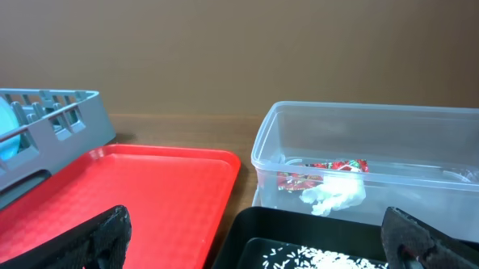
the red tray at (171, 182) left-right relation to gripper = left
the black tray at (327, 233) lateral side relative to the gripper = right
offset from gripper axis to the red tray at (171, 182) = left 0.134 m and down 0.184 m
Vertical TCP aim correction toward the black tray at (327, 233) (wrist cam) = down
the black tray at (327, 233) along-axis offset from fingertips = 0.135 m
